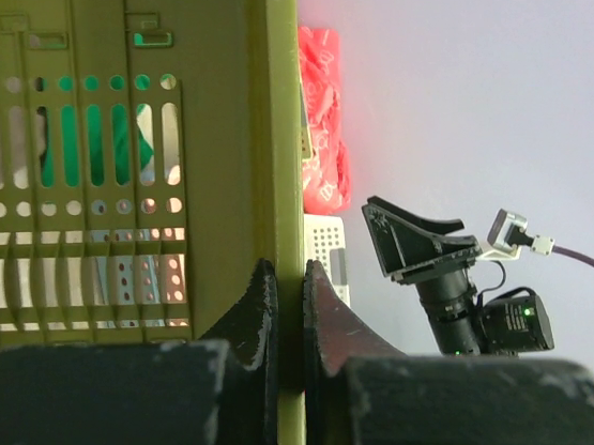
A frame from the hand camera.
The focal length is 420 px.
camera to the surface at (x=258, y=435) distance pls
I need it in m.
0.062m

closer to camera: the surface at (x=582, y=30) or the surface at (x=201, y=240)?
the surface at (x=201, y=240)

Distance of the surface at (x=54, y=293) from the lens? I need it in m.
0.203m

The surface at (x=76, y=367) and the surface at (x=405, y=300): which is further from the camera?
the surface at (x=405, y=300)

